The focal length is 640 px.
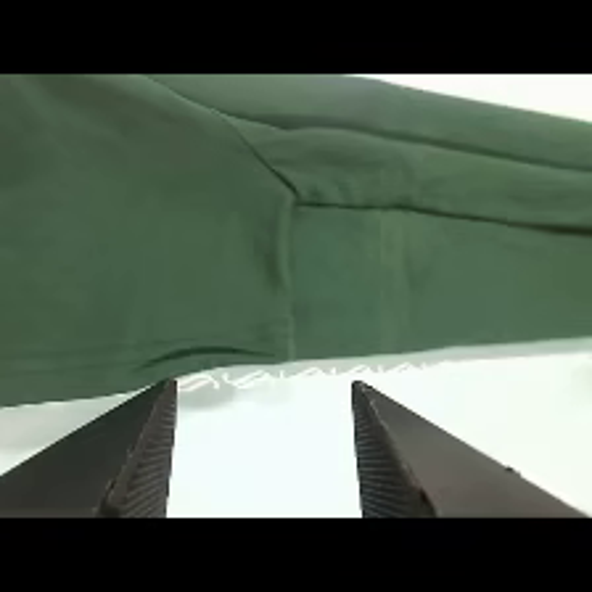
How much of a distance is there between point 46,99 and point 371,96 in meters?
0.182

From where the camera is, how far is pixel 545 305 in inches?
17.10

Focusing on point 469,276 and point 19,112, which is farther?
point 469,276

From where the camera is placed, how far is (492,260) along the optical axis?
41.1 centimetres

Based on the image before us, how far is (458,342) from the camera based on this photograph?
1.346ft

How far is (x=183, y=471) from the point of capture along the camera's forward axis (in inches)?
12.88

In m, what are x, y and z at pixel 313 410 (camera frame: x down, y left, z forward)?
(0.060, -0.022, 0.366)

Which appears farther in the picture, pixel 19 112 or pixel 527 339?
pixel 527 339

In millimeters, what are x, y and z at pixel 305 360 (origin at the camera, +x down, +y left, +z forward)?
(31, -17, 363)

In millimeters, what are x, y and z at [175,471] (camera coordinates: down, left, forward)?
(85, 51, 326)

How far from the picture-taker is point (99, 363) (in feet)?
0.990

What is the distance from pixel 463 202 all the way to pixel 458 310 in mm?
68

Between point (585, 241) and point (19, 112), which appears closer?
point (19, 112)

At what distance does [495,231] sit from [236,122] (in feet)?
0.613

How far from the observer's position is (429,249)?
1.276 feet

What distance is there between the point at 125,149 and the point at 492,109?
24.2 cm

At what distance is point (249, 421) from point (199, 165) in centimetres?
13.9

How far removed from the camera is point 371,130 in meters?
0.370

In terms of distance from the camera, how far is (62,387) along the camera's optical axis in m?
0.296

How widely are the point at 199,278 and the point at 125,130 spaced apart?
0.262ft

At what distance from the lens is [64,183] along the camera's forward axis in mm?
293
